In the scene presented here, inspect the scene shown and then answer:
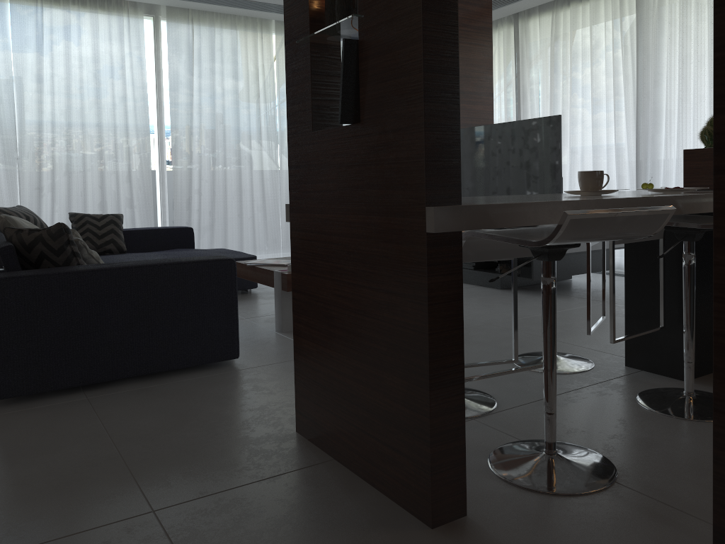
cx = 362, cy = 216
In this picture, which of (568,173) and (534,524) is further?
(568,173)

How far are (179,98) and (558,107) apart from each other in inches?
145

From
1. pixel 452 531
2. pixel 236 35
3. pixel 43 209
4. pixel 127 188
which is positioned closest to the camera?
pixel 452 531

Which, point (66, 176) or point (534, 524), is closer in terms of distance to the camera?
point (534, 524)

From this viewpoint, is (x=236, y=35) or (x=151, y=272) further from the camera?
(x=236, y=35)

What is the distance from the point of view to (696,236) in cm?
219

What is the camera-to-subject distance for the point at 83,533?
149 centimetres

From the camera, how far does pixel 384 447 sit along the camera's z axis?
64.2 inches

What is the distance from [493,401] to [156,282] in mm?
1474

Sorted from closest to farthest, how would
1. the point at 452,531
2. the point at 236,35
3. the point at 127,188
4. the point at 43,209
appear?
the point at 452,531
the point at 43,209
the point at 127,188
the point at 236,35

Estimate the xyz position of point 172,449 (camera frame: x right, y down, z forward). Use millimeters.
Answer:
(-597, 732, 1965)

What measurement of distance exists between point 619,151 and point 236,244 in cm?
375

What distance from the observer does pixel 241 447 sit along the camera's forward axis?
197 cm

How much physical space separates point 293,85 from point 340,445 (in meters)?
1.11

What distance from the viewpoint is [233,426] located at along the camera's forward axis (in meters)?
2.14

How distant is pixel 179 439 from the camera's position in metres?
2.04

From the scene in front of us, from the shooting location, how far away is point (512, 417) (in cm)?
216

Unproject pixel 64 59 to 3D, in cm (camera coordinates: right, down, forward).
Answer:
(-262, -138, 548)

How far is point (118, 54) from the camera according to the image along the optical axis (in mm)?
5735

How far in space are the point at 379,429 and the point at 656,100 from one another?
4.55 m

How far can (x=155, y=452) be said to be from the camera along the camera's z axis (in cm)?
194

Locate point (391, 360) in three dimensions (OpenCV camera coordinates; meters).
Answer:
(0.07, 0.37, 1.58)

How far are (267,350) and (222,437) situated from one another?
110 cm
